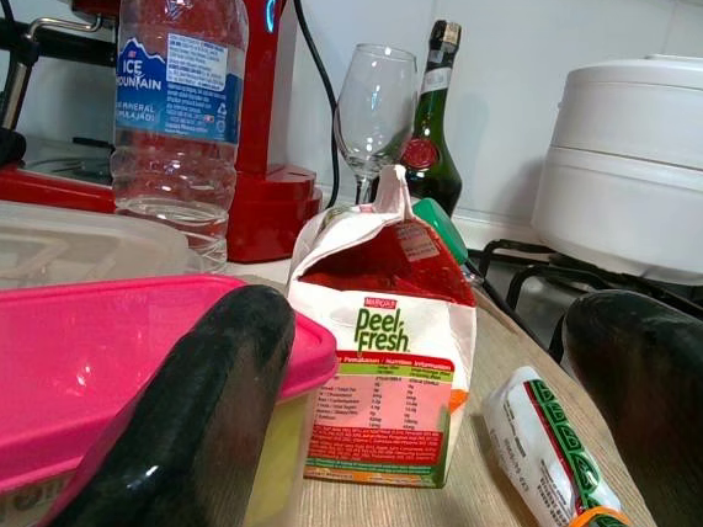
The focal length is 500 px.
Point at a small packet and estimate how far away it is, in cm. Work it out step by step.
Position in the image: (546, 462)
Endpoints: (535, 517), (599, 471)
Size in the image = sqrt((599 - 535)^2 + (517 - 471)^2) = 79 px
Actual size: about 2.4 cm
Distance = focal length * actual size / size in the image = 500 * 2.4 / 79 = 15.2 cm
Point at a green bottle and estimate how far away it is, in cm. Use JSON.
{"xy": [431, 172], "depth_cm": 49.7}
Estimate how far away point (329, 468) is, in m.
0.16
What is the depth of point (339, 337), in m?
0.15
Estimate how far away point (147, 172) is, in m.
0.26
